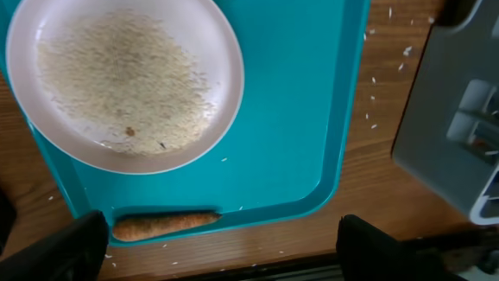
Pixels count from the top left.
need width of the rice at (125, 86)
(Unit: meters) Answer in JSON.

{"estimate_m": 0.126}

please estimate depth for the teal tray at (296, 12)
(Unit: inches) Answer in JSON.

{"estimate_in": 9.6}

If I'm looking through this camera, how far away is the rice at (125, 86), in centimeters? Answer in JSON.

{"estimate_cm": 23.6}

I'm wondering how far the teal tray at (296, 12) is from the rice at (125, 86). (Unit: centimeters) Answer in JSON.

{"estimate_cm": 16.0}

